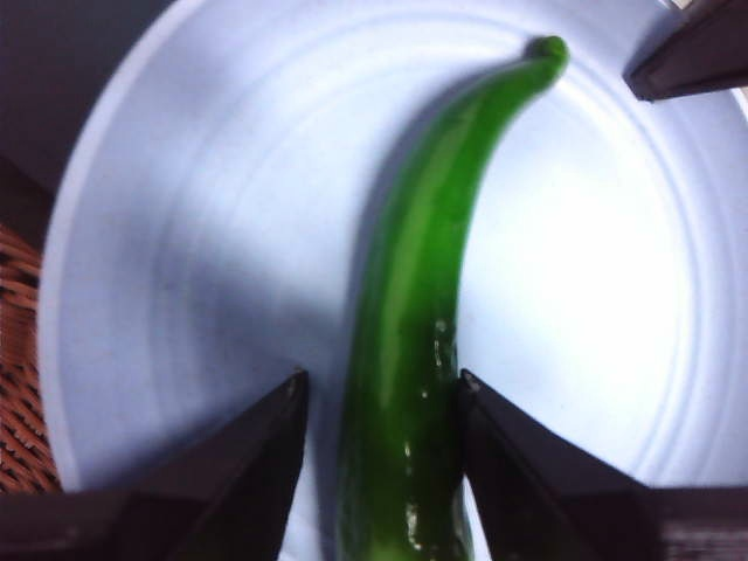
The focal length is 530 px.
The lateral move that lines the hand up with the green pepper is 0.4 cm right.
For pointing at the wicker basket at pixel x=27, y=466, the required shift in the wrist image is down.
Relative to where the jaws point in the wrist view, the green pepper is 1.3 cm down.
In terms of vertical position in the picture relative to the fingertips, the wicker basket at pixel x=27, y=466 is further down.
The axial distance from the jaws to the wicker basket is 4.6 cm.
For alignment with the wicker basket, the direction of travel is left.
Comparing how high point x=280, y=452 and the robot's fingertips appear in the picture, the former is lower.
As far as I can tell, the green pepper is 11.3 cm from the camera.
